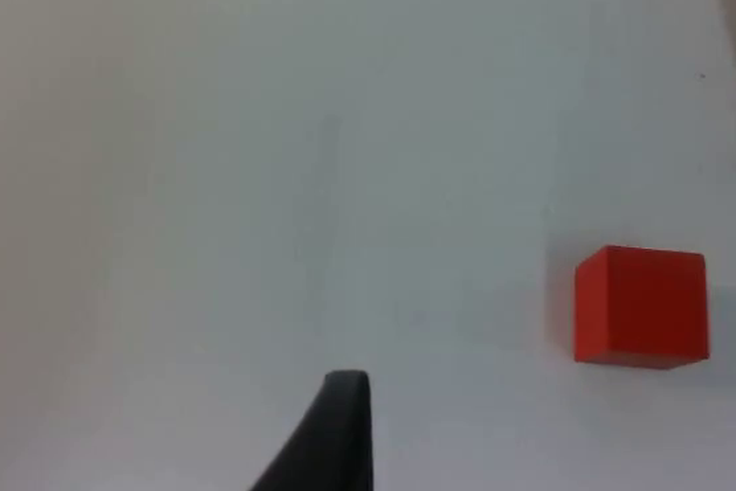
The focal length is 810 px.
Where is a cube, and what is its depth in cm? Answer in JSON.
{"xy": [640, 306], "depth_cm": 36.6}
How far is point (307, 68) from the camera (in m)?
0.447
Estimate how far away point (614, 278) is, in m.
0.370
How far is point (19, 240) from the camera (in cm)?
39.7
